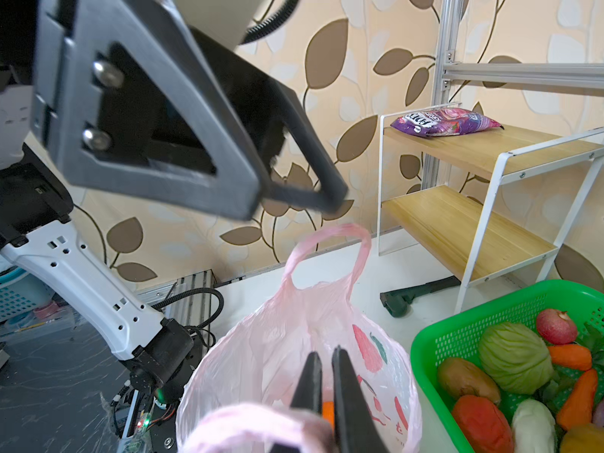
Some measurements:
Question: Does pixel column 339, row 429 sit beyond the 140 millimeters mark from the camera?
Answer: no

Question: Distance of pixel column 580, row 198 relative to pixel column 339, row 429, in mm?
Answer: 536 millimeters

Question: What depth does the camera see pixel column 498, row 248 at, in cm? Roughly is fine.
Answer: 43 centimeters

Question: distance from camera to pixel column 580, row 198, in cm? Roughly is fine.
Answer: 36 centimeters

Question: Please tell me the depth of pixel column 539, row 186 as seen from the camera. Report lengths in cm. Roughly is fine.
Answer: 49 centimeters

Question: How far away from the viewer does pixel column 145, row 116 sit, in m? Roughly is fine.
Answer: 0.10 meters

